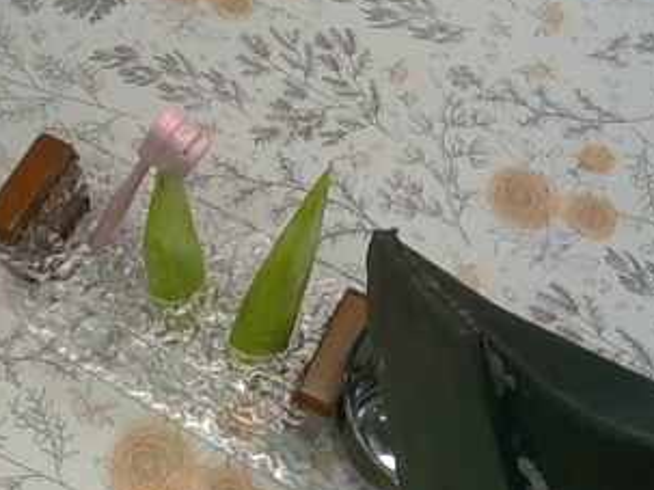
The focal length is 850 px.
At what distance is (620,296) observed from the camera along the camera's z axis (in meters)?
0.513

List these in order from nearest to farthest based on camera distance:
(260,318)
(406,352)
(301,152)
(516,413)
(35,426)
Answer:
(516,413), (406,352), (260,318), (35,426), (301,152)

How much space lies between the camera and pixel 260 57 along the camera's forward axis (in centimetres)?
54.1

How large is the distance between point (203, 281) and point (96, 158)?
142 mm

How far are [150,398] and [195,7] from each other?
25.8cm

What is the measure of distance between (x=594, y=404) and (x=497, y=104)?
483 mm

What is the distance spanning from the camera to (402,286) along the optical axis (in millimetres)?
131

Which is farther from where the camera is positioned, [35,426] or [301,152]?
[301,152]

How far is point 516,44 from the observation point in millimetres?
569

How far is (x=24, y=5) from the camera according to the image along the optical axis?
533 mm

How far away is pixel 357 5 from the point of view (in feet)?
1.853

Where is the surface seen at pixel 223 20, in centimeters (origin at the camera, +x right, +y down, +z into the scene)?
(-6.8, -14.8, 54.8)

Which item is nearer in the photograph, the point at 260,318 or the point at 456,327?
the point at 456,327

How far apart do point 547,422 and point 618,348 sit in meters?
0.441

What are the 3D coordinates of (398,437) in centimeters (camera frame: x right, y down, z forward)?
(1.0, 2.9, 13.5)

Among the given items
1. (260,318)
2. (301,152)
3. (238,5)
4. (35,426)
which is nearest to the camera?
(260,318)

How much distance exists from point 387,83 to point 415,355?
1.435 ft

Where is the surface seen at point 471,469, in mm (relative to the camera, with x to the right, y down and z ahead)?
(16, 25, 104)

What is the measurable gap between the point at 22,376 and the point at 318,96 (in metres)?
0.245

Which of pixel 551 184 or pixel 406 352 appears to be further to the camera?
pixel 551 184

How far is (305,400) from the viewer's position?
1.269ft

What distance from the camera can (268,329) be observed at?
383 millimetres

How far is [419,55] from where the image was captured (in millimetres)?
556
